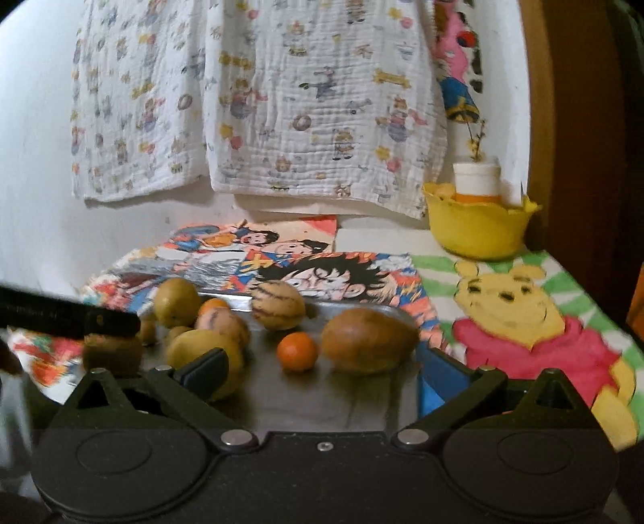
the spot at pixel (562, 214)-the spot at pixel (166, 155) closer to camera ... the spot at pixel (562, 214)
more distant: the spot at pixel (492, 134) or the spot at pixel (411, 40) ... the spot at pixel (492, 134)
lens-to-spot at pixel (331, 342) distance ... 23.0 centimetres
